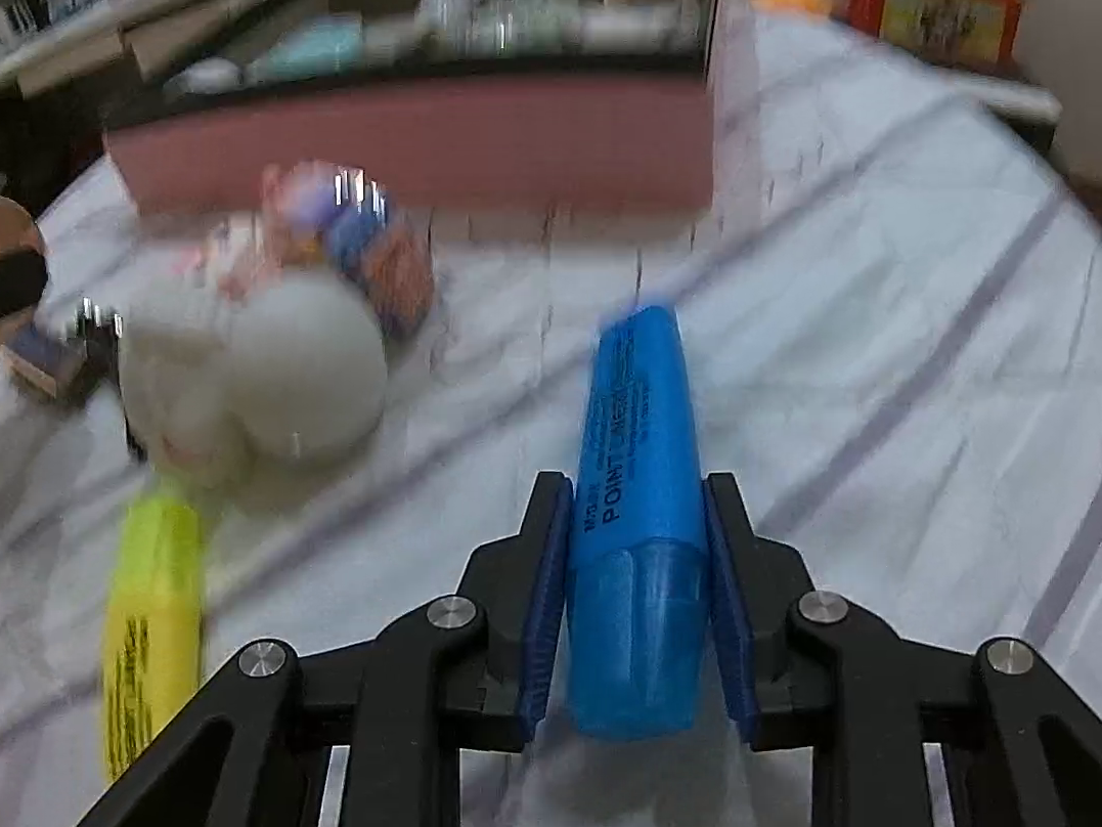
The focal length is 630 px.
the blue marker aperture needed: 22 millimeters.
est. distance the blue marker at (x=641, y=522) to the white plush toy at (x=276, y=370): 85 millimeters.
the blue marker/the white plush toy farther from lens: The white plush toy.
